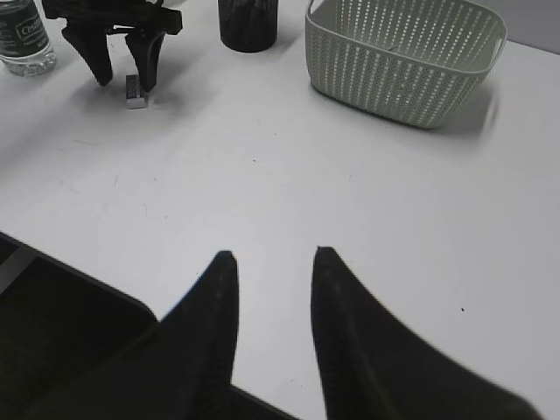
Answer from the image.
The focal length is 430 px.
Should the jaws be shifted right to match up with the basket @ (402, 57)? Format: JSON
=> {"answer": true}
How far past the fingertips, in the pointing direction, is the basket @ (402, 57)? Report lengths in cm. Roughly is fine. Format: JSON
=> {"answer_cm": 33}
